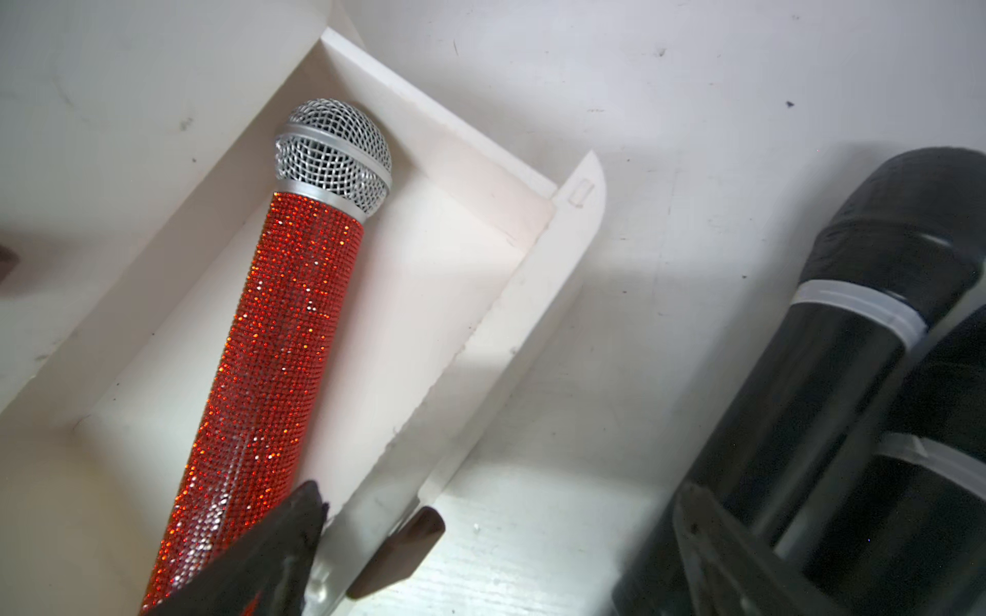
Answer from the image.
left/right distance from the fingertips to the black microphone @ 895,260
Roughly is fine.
Right: 5 inches
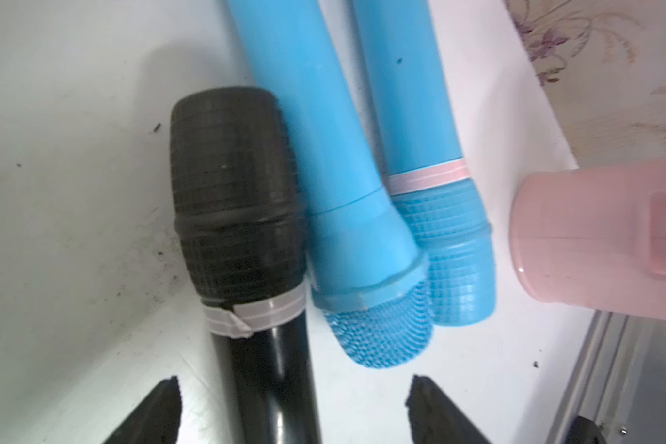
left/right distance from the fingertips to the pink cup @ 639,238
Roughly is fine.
Right: 7 inches
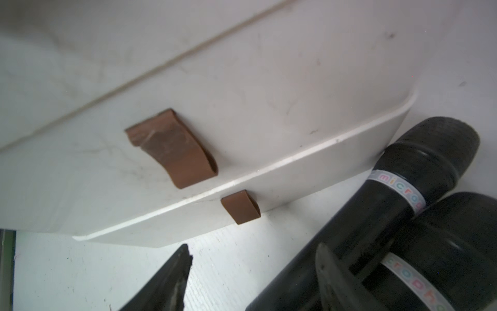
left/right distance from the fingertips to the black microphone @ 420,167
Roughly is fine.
Right: 4 inches
